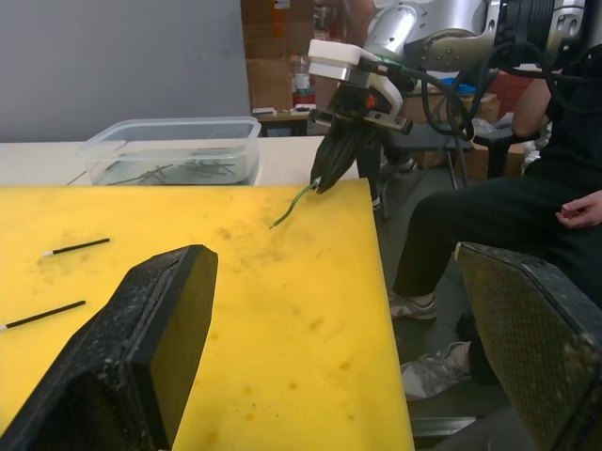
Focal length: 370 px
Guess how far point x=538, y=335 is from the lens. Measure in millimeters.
around 67 mm

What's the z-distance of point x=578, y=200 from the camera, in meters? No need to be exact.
around 0.84 m

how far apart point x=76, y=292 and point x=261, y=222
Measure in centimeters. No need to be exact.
around 16 cm

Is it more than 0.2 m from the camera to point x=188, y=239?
yes

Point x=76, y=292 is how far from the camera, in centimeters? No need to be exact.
around 27 cm

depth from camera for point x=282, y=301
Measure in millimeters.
around 252 mm

